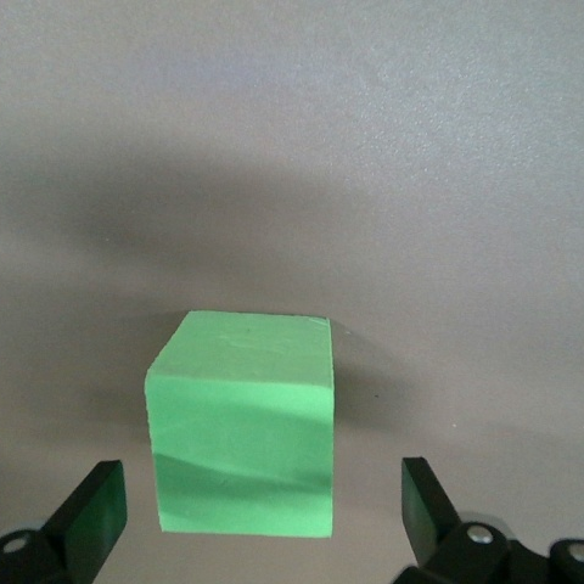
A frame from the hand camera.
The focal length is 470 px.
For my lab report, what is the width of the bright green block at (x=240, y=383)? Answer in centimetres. Maybe 5.7 cm.
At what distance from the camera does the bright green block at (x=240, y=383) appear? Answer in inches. 5.6 in from the camera.
